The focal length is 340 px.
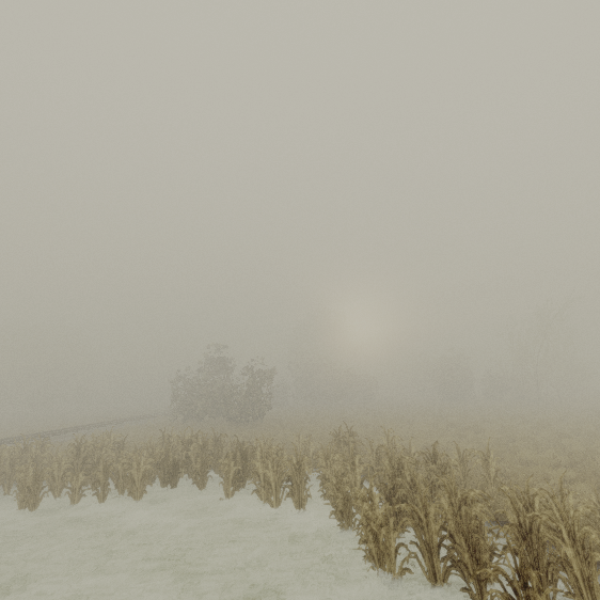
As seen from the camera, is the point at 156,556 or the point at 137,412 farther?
the point at 137,412

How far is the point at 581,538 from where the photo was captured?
486 centimetres

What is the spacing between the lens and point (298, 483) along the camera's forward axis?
1014 centimetres

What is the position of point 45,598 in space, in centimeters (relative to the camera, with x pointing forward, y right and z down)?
(694, -519, 615)

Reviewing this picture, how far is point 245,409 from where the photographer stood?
28552 millimetres

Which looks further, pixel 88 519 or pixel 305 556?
pixel 88 519

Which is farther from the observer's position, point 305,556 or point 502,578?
point 305,556

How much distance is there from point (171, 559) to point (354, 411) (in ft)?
92.7

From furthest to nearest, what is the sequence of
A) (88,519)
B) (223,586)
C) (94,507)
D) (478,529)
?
(94,507), (88,519), (223,586), (478,529)

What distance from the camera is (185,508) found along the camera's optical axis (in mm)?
11216

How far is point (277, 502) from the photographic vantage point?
1026 cm

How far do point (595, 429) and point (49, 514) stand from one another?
2590 cm

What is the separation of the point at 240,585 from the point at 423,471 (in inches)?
248

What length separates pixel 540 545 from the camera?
5.26 m

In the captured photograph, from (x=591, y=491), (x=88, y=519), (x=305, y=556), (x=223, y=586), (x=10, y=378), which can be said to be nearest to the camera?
(x=223, y=586)

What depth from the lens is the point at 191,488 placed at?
43.0 feet

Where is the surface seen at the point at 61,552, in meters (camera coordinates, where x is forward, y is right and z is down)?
(8.74, -6.12, 6.55)

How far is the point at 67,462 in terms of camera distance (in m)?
13.3
